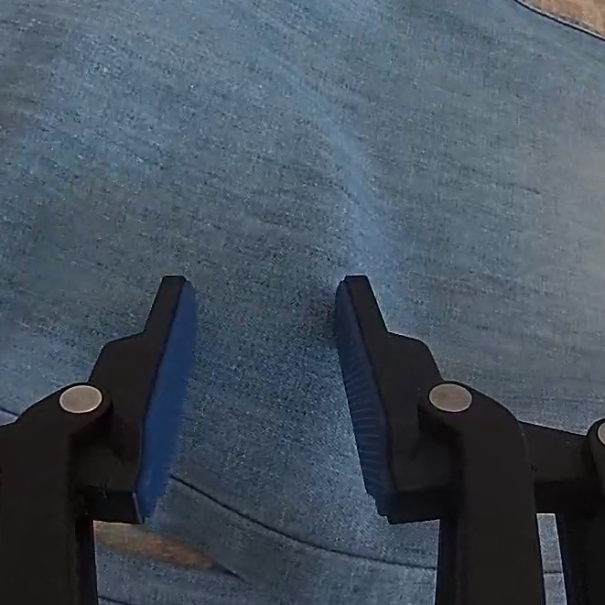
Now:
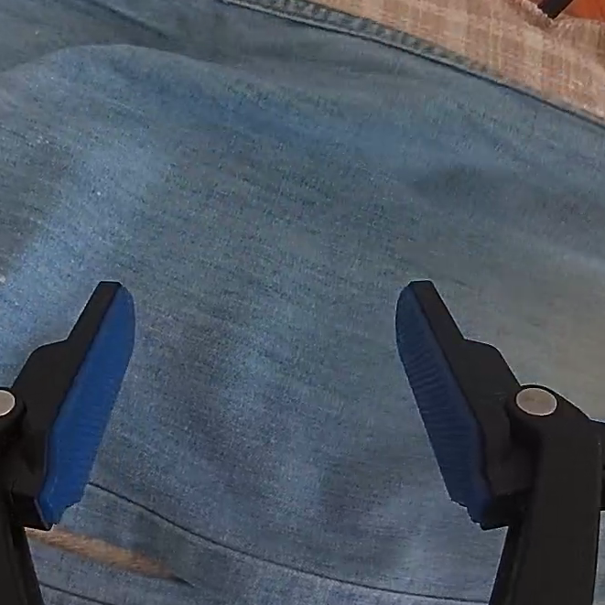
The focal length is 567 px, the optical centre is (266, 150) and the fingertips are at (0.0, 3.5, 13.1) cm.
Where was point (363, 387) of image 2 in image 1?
[434, 318]
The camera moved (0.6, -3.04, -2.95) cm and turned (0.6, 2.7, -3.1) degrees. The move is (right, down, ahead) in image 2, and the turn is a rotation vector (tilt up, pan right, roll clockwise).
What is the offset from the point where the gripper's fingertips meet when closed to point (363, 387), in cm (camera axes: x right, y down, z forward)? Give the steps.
In image 1: (434, 318)
Lens distortion: too large to triangulate
Depth by eye ≈ 17.3 cm
Right of the camera ≈ 3.2 cm
Down from the camera ≈ 7.8 cm
From the fingertips = (right, down, depth) − fingertips = (3.2, 7.8, 17.3) − (0.0, 3.5, 13.1) = (3.2, 4.3, 4.2) cm
Between the fingers? no
